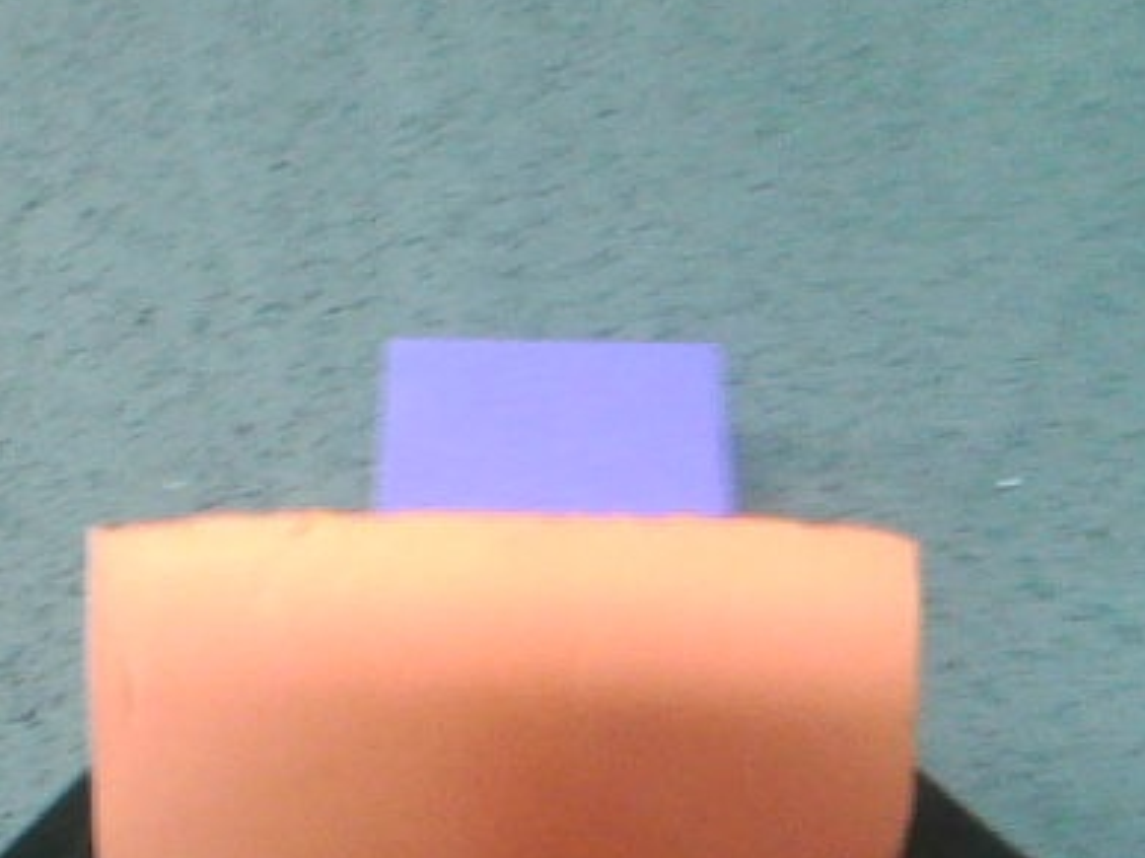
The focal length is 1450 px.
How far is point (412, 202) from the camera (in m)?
0.359
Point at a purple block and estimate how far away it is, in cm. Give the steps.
Location: (590, 430)
Opposite edges: (383, 424), (726, 429)
Span in pixels = sqrt((726 - 383)^2 + (429 - 424)^2) = 343 px
Physical span ≈ 6.0 cm
Depth = focal length * physical span / span in pixels = 1450 * 6.0 / 343 = 25.4 cm
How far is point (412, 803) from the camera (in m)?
0.094
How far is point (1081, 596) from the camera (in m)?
0.301
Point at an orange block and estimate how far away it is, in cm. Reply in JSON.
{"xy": [504, 818], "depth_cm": 9.4}
